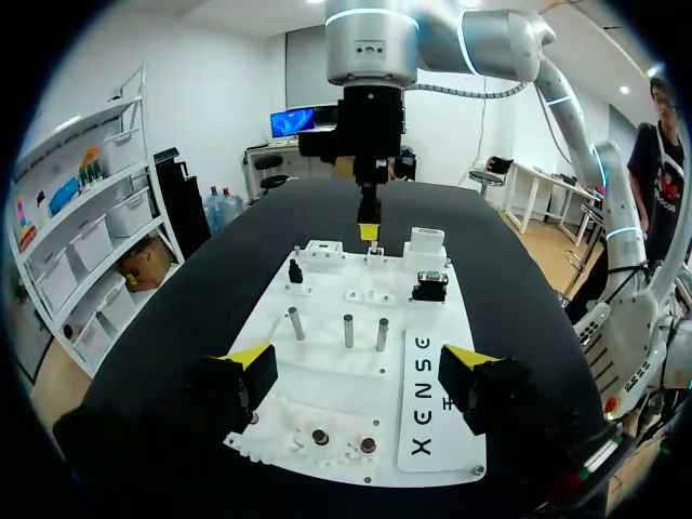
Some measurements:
**If you measured from the camera, would the point at column 442, row 132 or the point at column 239, row 290 be closer?**
point at column 239, row 290

**How far does the point at column 521, row 289 lie from the point of view of this shot? Use inches. Leave out the unit.**
11.2

**The point at column 225, row 345 vs the point at column 330, row 417: how much deeper into the scene is the first? Use inches. Leave out the unit.**
2.5

**Next, the distance between the point at column 239, row 290 and the point at column 521, row 289. Use inches. Leave out the unit.**
16.6

**From the point at column 336, row 431, how far is the point at column 330, row 417? Use inches. Leave out the unit.**
0.5

**At what distance from the camera does the point at column 470, row 283 appear? Use inches. Leave out the unit.**
11.7

**Could you tell me how far apart the point at column 442, row 132 and the point at column 470, row 283 really are? Use inches. Leave out the unit.**
107.3

